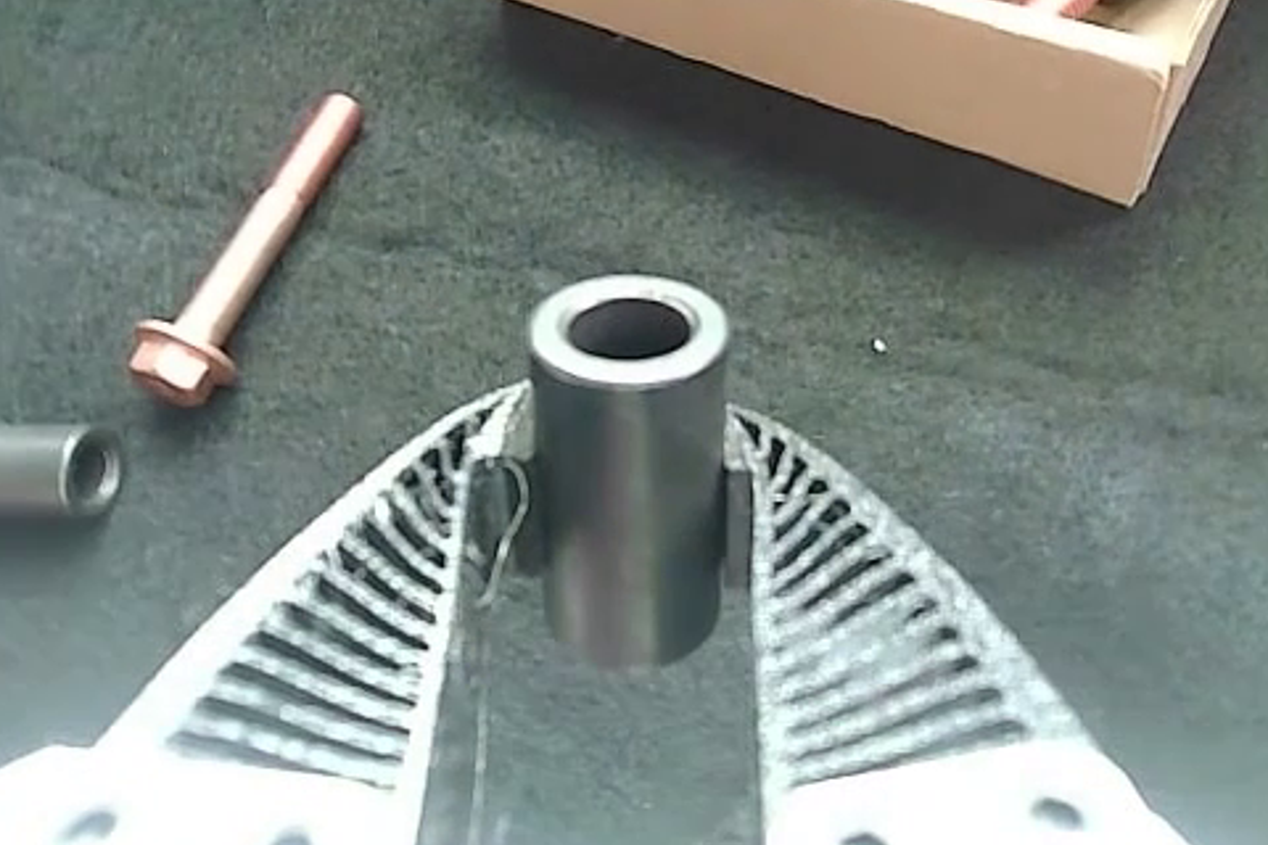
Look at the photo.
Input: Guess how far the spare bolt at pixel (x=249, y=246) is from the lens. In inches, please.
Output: Somewhere near 10.0 inches.
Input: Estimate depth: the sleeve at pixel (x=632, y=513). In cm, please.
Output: It's 11.4 centimetres away.
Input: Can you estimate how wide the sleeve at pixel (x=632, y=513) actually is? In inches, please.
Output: Looks like 0.8 inches.
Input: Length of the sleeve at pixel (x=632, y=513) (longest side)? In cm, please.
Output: Around 4.0 centimetres, longest side.
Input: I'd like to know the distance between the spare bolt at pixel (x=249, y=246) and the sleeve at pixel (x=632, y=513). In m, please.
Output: Approximately 0.166 metres.
